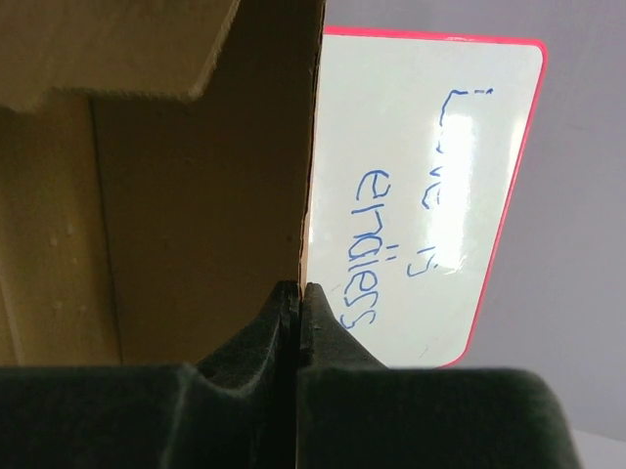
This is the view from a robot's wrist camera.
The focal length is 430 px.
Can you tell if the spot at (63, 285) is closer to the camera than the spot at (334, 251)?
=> Yes
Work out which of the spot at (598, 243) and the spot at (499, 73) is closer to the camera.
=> The spot at (499, 73)
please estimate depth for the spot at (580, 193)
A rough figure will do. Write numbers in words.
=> Five hundred fifty millimetres
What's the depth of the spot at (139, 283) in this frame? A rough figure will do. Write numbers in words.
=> One hundred eighty-one millimetres
